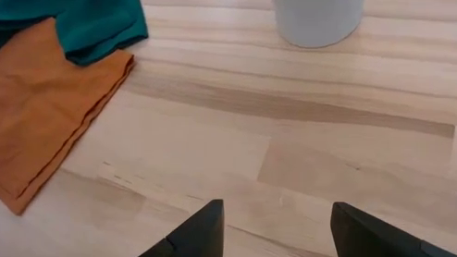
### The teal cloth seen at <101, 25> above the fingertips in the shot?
Yes.

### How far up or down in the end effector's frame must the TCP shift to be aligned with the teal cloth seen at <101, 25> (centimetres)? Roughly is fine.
You'd move 9 centimetres up.

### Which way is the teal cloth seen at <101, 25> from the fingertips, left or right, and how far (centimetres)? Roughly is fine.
Around 21 centimetres to the left.

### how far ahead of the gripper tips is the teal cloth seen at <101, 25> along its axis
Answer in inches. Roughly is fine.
About 14 inches along the axis.

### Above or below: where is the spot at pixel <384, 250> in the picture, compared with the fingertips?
The spot at pixel <384, 250> appears below the fingertips in the picture.

